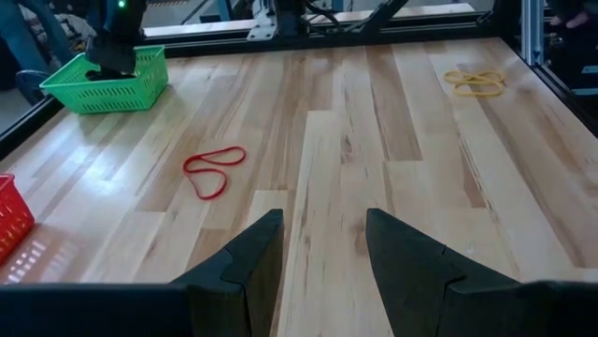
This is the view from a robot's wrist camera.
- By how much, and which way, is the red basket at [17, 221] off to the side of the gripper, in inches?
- left by 11.4 inches
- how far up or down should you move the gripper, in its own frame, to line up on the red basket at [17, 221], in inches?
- down by 3.6 inches
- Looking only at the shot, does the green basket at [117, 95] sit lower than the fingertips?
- no
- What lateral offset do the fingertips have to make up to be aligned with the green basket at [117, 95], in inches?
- left by 10.9 inches
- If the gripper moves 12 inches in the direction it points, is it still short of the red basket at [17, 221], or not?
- no
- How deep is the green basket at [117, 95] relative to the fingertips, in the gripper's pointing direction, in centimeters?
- 35.0 centimeters
